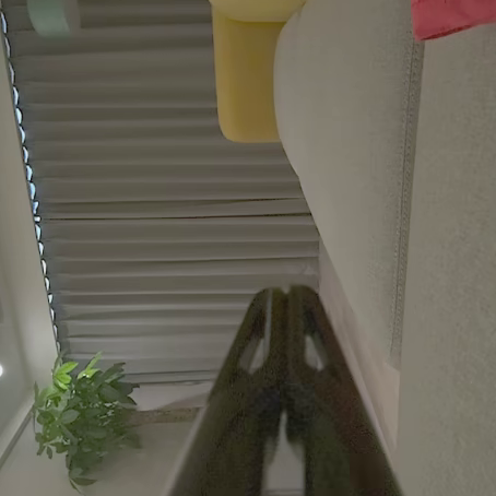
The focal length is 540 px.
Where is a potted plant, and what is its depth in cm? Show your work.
Position in the image: (83, 404)
Opposite edges: (34, 429), (129, 417)
Span in the image = sqrt((129 - 34)^2 + (429 - 417)^2) = 96 px
Real span ≈ 58.7 cm
Depth = focal length * real span / span in the image = 540 * 58.7 / 96 = 330.2 cm
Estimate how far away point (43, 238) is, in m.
3.82
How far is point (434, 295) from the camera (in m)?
0.33
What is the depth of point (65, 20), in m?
2.85
